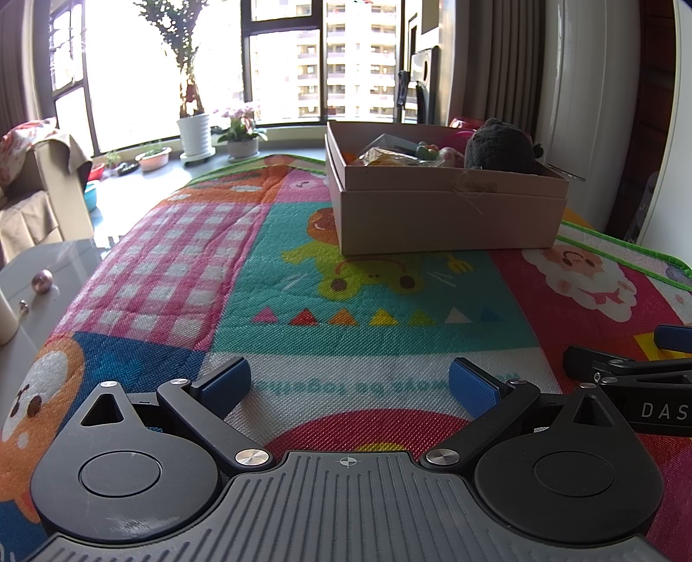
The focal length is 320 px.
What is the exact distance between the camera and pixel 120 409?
0.226ft

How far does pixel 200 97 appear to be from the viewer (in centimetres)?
216.3

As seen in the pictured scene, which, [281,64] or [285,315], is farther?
[281,64]

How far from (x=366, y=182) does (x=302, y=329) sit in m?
0.10

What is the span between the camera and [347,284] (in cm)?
21.5

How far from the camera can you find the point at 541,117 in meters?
0.83

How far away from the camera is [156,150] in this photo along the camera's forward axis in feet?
8.45

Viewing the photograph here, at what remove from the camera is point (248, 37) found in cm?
212.2

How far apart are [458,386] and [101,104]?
158.02 inches

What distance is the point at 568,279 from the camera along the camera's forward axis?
0.22 metres

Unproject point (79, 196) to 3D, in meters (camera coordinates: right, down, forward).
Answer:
(-1.331, -0.444, 1.147)

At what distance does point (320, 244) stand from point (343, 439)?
0.16 meters

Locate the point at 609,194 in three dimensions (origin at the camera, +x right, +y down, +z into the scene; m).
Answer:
(0.869, -0.303, 0.788)

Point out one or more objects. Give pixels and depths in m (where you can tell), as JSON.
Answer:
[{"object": "colourful play mat", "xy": [367, 311], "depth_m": 0.194}, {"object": "dark plush toy", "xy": [499, 145], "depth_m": 0.242}, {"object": "cardboard box", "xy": [445, 216], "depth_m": 0.229}, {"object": "small ball", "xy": [42, 281]}, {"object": "crinkly packet", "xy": [389, 157], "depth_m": 0.259}]

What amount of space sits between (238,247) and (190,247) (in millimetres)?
45

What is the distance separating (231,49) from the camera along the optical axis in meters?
2.17

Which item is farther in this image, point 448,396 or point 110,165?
point 110,165

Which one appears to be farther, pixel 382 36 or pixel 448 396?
pixel 382 36
